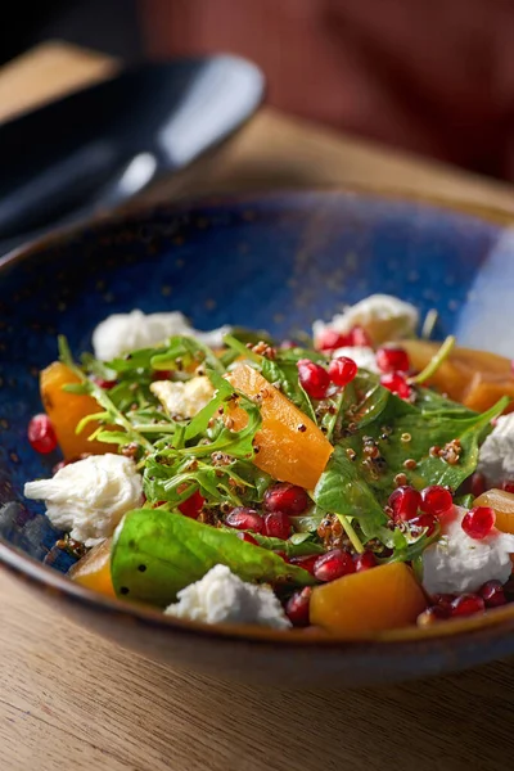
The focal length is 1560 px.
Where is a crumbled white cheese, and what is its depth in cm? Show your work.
Position in the image: (145, 333)
Opposite edges: (93, 336), (229, 327)
Size in pixels = sqrt((229 - 93)^2 + (336 - 327)^2) = 136 px
Real size ≈ 4.3 cm
Distance = focal length * real size / size in pixels = 1560 * 4.3 / 136 = 49.3 cm
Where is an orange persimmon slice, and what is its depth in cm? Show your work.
Position in the image: (282, 432)
Opposite edges: (237, 366), (316, 482)
Size in pixels = sqrt((316 - 237)^2 + (482 - 366)^2) = 140 px
Real size ≈ 3.7 cm
Distance = focal length * real size / size in pixels = 1560 * 3.7 / 140 = 41.2 cm
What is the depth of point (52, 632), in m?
0.43
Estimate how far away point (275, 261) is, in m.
0.54
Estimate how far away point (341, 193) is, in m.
0.54
